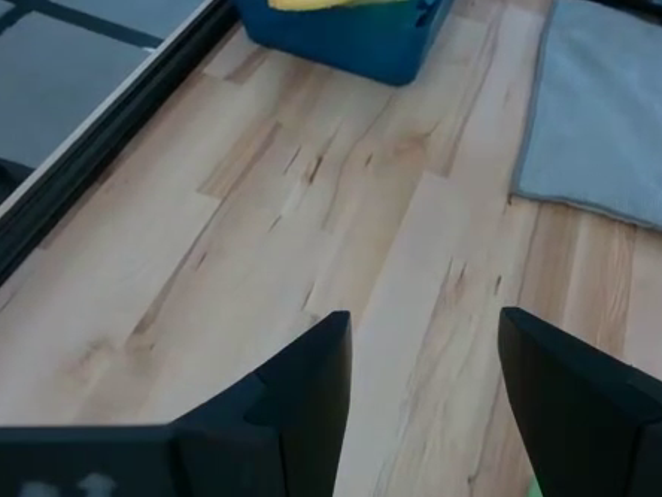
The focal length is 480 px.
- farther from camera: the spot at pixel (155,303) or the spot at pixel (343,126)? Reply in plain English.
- The spot at pixel (343,126), by depth.
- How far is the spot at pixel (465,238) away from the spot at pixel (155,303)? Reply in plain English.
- Roughly 223 mm.
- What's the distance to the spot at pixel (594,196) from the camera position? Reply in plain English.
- 372 mm from the camera.
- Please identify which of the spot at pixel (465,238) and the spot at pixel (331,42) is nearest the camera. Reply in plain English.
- It's the spot at pixel (465,238).
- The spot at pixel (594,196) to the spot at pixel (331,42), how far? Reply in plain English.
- roughly 259 mm
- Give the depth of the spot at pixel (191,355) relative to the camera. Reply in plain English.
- I'd say 313 mm.
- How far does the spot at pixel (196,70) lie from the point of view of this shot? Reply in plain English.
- Depth: 446 mm.
